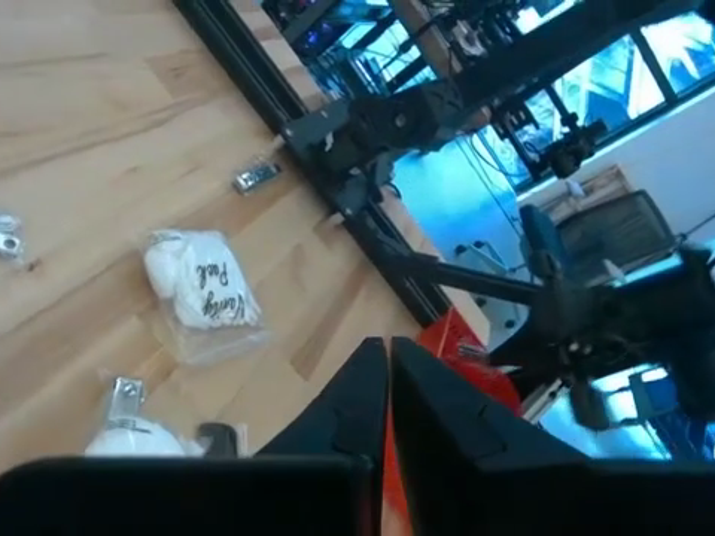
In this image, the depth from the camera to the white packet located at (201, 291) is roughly 33.1 cm.
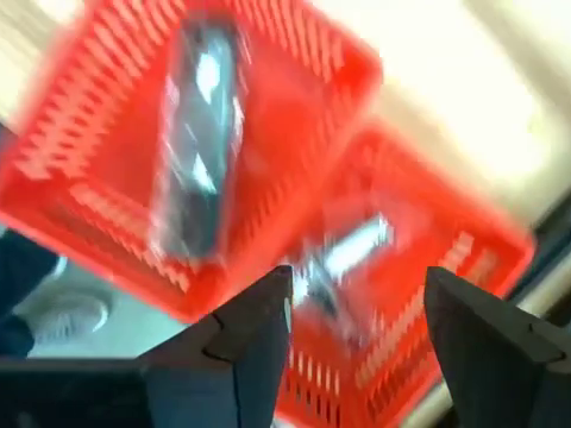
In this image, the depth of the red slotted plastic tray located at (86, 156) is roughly 21.9 cm.
